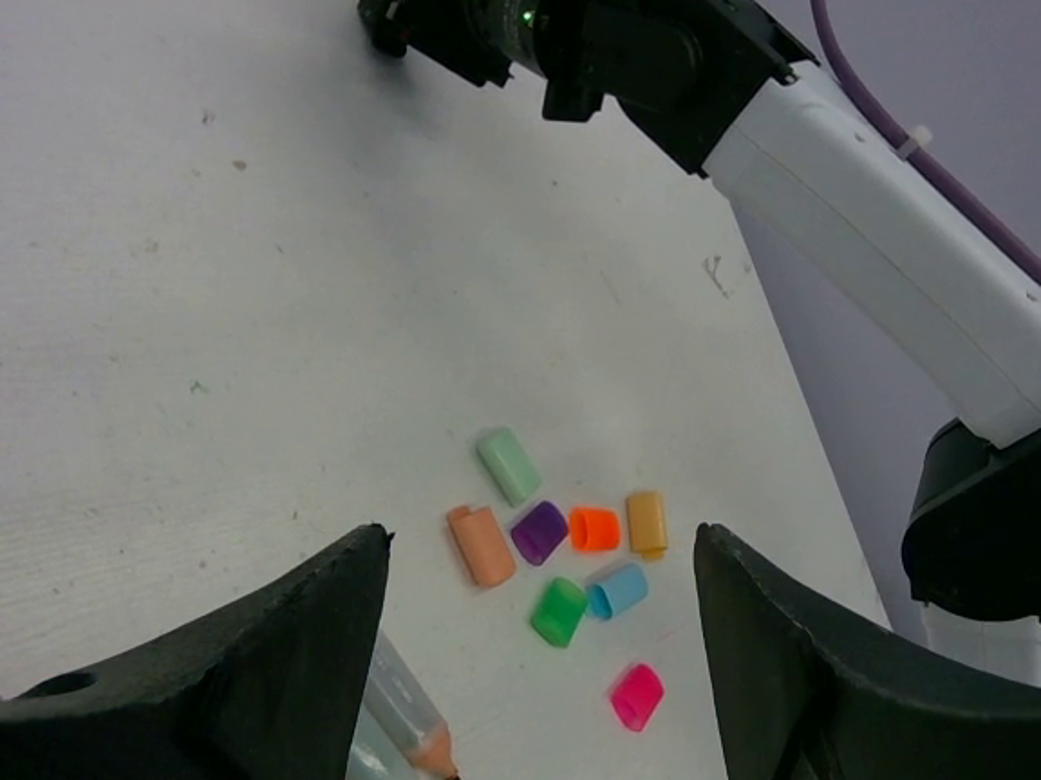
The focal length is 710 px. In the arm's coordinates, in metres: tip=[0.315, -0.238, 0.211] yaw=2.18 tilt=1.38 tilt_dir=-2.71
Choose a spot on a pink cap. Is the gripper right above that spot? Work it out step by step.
Pink cap: pixel (637, 694)
Spot straight below the gripper: (227, 649)
Gap right in the image ≈ 0.233 m
Gap up in the image ≈ -0.002 m
Image right, in the arm's axes = (cos(yaw), sin(yaw)) = (cos(2.18), sin(2.18)) = (-0.572, 0.820)
Image up, in the arm's axes = (-sin(yaw), cos(yaw)) = (-0.820, -0.572)
Move = gap right × image right + gap up × image up = 0.233 × (-0.572, 0.820) + (-0.002) × (-0.820, -0.572) = (-0.132, 0.192) m
New position = tip + move = (0.315, -0.238) + (-0.132, 0.192) = (0.183, -0.046) m
Length of the move = √((-0.132)² + 0.192²) = 0.233 m
Lined up (within 0.02 m)? 0.233 ≥ 0.02, so no
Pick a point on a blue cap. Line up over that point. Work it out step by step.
Blue cap: pixel (620, 589)
Spot straight below the gripper: (227, 649)
Gap right in the image ≈ 0.213 m
Gap up in the image ≈ 0.057 m
Image right, in the arm's axes = (cos(yaw), sin(yaw)) = (cos(2.18), sin(2.18)) = (-0.572, 0.820)
Image up, in the arm's axes = (-sin(yaw), cos(yaw)) = (-0.820, -0.572)
Move = gap right × image right + gap up × image up = 0.213 × (-0.572, 0.820) + 0.057 × (-0.820, -0.572) = (-0.169, 0.142) m
New position = tip + move = (0.315, -0.238) + (-0.169, 0.142) = (0.146, -0.096) m
Length of the move = √((-0.169)² + 0.142²) = 0.221 m
Lined up before moving (within 0.02 m)? 0.221 ≥ 0.02, so no
